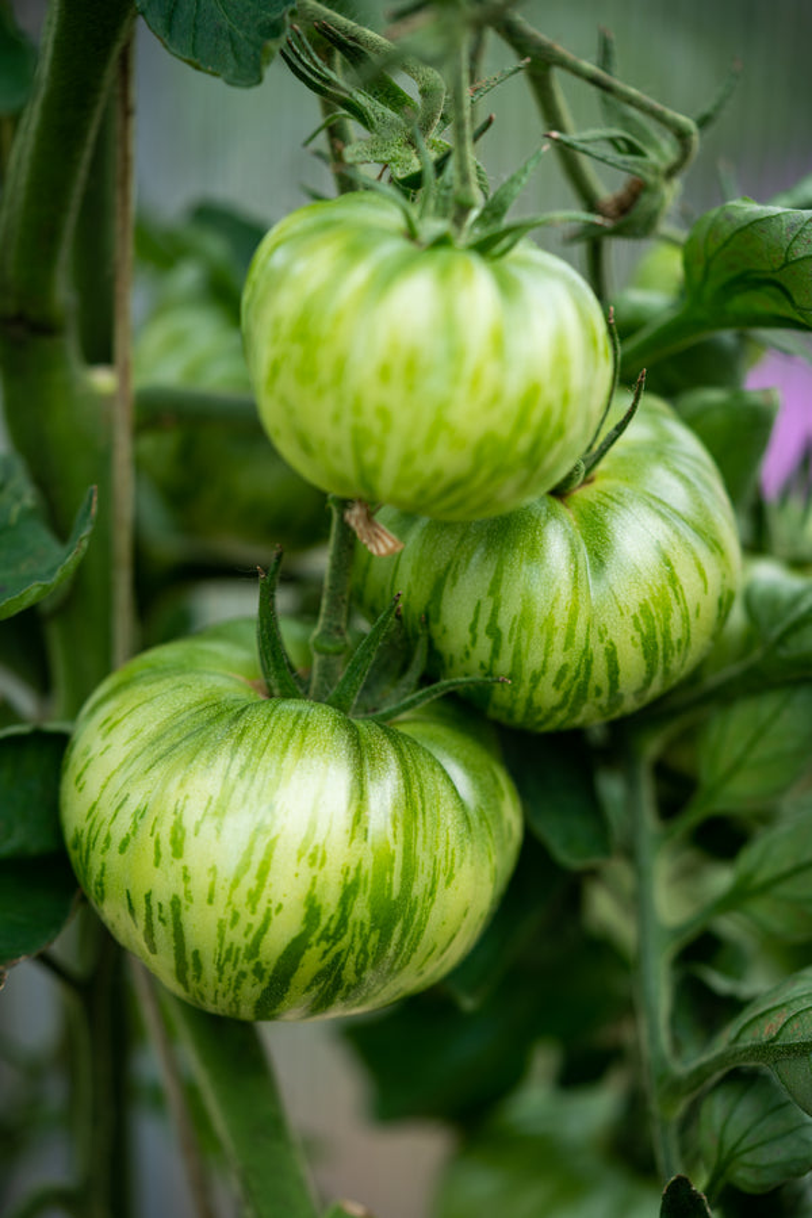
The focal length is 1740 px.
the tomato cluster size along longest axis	14.6 centimeters.
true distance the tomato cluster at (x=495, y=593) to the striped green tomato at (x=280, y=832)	6.0 centimeters.
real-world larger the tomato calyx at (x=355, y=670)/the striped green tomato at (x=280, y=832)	The striped green tomato.
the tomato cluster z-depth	32.2 centimeters.
